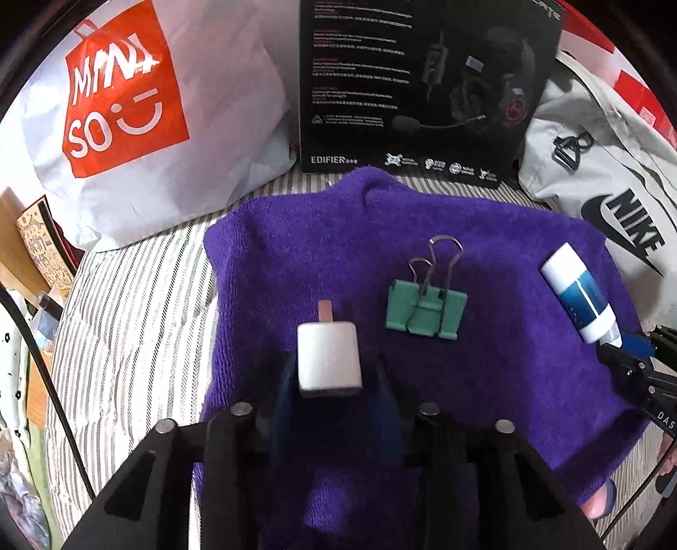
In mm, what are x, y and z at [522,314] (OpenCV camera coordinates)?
(129, 14, 145)

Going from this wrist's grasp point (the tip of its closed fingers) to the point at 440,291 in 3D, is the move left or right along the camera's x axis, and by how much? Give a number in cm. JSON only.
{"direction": "right", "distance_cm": 5.5}

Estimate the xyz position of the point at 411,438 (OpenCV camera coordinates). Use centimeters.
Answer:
(2.2, 4.2, 6.5)

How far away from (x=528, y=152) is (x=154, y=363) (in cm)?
37.5

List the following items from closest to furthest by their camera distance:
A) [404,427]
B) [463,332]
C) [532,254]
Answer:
[404,427] < [463,332] < [532,254]

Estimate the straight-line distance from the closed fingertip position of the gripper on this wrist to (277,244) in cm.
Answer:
7.0

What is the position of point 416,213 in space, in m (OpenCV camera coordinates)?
(0.051, -0.050, 0.151)

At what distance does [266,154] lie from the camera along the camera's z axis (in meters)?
0.18

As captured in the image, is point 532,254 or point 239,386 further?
point 532,254

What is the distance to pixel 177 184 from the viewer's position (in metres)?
0.13

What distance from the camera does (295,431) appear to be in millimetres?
109

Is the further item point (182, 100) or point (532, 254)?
point (532, 254)

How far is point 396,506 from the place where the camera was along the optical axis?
91 millimetres

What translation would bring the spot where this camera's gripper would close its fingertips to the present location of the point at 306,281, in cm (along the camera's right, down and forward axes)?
(-1.6, -4.1, 1.4)

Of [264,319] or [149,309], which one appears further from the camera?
[149,309]

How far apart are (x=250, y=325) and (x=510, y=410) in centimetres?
14.9

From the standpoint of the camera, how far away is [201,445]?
62 millimetres

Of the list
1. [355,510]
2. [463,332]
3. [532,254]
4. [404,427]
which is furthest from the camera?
[532,254]

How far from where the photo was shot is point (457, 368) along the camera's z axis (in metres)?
0.13

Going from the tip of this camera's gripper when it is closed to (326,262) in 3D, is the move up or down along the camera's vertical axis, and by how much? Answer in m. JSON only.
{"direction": "up", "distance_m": 0.053}

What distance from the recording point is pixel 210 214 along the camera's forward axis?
18.6 centimetres

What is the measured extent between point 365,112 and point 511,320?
18.3 cm

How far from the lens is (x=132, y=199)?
122 mm

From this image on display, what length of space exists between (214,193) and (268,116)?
2.67 inches

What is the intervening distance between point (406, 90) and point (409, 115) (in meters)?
0.02

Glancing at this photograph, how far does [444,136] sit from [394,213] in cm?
10.7

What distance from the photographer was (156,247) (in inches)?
6.62
